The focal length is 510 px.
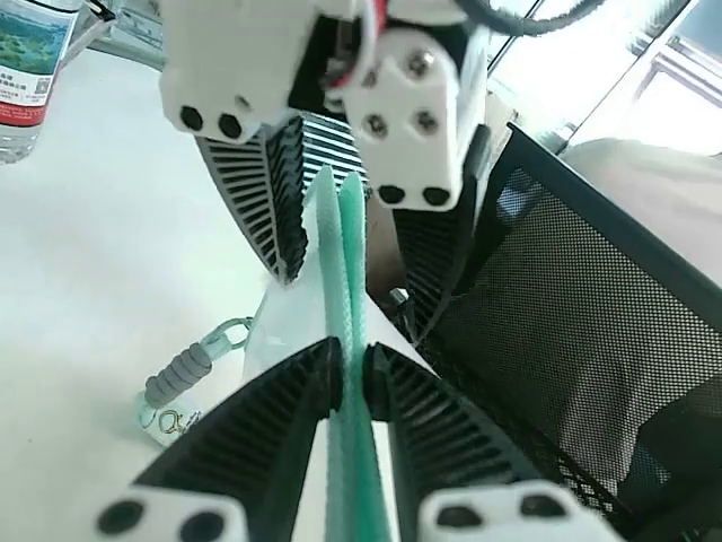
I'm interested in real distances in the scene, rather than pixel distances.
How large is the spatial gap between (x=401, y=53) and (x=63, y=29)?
311 millimetres

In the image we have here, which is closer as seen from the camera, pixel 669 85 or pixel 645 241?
pixel 645 241

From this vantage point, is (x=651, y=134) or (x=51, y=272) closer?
(x=51, y=272)

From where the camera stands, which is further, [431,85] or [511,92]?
[511,92]

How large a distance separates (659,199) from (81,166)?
759 mm

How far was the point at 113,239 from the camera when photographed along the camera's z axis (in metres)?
0.389

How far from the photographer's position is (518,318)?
68.8cm

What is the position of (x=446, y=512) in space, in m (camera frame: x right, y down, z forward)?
(0.011, 0.036, 0.076)

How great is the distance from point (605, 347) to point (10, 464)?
59.5 cm

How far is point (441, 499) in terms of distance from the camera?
0.259ft

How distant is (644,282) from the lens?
58.3 cm

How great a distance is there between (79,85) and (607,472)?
2.496 ft

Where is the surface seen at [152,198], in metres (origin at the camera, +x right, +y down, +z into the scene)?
(-0.199, -0.066, 0.462)

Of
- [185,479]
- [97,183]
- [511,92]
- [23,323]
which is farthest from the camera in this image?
[511,92]

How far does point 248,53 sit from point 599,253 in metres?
0.584

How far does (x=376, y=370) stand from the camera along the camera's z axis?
0.121m

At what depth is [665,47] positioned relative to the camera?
1731mm

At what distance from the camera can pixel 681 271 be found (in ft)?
1.755

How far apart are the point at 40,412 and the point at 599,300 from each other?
0.575 meters

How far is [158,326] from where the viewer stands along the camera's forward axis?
13.77 inches

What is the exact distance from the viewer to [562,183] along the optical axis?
2.031ft

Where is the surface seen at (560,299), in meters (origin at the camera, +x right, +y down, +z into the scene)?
(0.239, 0.036, 0.650)

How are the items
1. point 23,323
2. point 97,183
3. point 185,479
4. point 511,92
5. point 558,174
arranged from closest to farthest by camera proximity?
1. point 185,479
2. point 23,323
3. point 97,183
4. point 558,174
5. point 511,92
